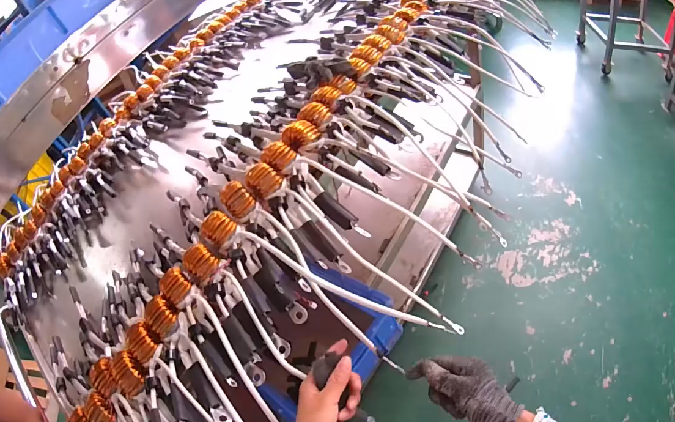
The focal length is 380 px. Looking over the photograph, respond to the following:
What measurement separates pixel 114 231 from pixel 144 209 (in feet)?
0.356

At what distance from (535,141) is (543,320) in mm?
1018

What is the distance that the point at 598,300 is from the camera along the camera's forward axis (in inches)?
47.16

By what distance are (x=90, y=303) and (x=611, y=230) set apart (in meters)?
1.885

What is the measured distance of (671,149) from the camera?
146.9 cm

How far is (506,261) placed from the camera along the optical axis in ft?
4.657

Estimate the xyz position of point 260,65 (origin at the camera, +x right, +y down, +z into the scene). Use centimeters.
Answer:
(-21.3, -41.6, 99.9)

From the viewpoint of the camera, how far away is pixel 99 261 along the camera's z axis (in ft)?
2.297

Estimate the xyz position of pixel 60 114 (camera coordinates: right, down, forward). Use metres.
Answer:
(-0.238, -0.092, 0.255)

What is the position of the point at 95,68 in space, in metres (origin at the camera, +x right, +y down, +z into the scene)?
(-0.212, -0.135, 0.269)

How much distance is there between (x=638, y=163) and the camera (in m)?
1.482

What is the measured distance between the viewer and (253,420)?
0.385 metres

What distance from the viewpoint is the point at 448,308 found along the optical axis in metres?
1.405

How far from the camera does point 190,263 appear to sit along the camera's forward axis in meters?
0.493

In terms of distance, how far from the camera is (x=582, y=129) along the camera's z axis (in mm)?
1771
